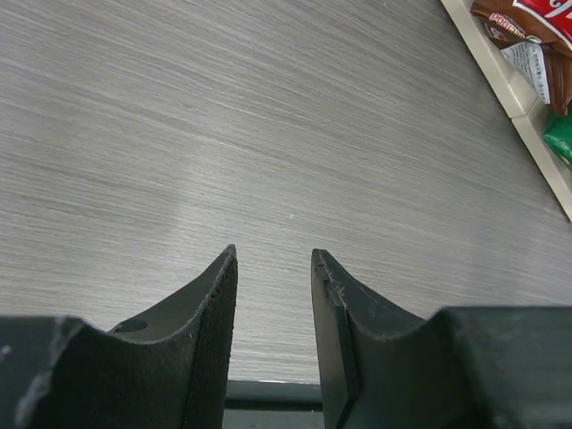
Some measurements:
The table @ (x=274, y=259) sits 38.6 cm from the camera.
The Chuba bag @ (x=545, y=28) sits 38.4 cm from the camera.
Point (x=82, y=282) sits 31.3 cm from the camera.
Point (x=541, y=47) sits 41.2 cm from the camera.
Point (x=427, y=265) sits 47.6 cm from the camera.
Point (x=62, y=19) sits 29.5 cm from the camera.
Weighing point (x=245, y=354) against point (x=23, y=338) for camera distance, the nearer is point (x=23, y=338).
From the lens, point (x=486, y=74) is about 48.8 cm away.
